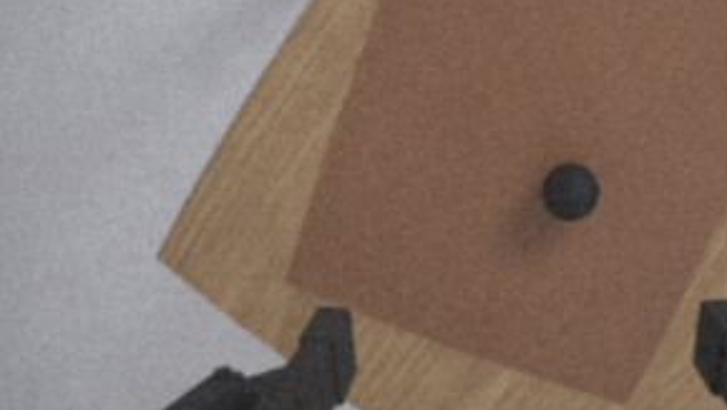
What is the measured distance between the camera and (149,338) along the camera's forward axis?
1.547 m

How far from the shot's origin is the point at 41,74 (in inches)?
56.91

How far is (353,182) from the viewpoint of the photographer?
437 mm

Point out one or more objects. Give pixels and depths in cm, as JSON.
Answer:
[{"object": "ball", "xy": [569, 192], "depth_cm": 36.6}]

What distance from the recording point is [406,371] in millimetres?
467

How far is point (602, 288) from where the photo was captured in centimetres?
41.5

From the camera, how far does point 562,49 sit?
1.256 ft
